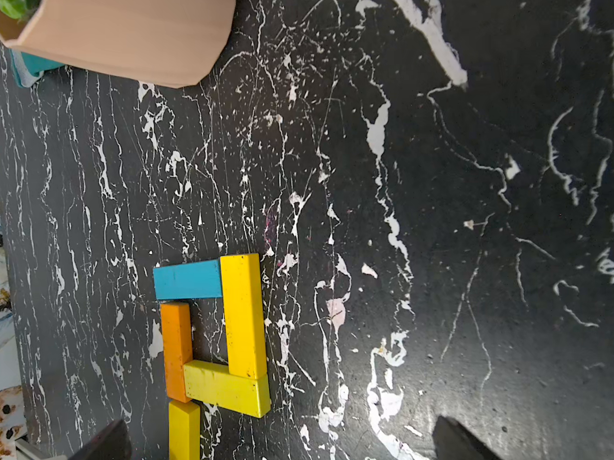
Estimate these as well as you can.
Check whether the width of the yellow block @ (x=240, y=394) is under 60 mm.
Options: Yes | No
Yes
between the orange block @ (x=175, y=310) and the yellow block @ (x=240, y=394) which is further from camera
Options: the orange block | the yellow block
the orange block
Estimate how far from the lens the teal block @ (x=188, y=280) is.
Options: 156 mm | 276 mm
276 mm
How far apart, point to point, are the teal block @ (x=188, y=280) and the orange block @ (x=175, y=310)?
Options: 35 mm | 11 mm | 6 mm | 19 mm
35 mm
